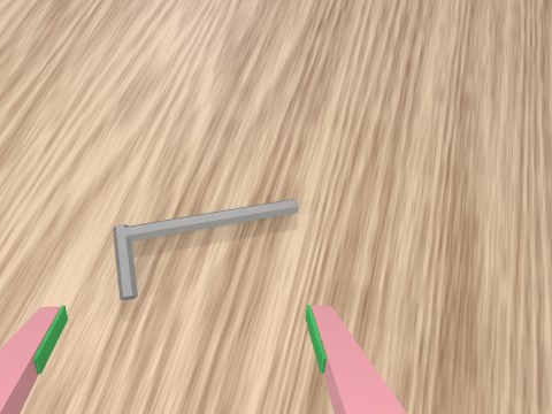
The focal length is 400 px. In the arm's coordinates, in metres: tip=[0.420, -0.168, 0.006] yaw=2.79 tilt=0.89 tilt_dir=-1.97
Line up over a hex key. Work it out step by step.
Hex key: at (181, 227)
Spot straight below the gripper: (189, 332)
Offset right in the image ≈ -0.005 m
Offset up in the image ≈ 0.042 m
Image right, in the arm's axes = (cos(yaw), sin(yaw)) = (cos(2.79), sin(2.79)) = (-0.939, 0.344)
Image up, in the arm's axes = (-sin(yaw), cos(yaw)) = (-0.344, -0.939)
Move = offset right · image right + offset up · image up = -0.005 · (-0.939, 0.344) + 0.042 · (-0.344, -0.939) = (-0.010, -0.041) m
New position = tip + move = (0.420, -0.168) + (-0.010, -0.041) = (0.410, -0.209) m
Distance to move = √((-0.010)² + (-0.041)²) = 0.042 m
Already lined up (within 0.02 m)? 0.042 ≥ 0.02, so no
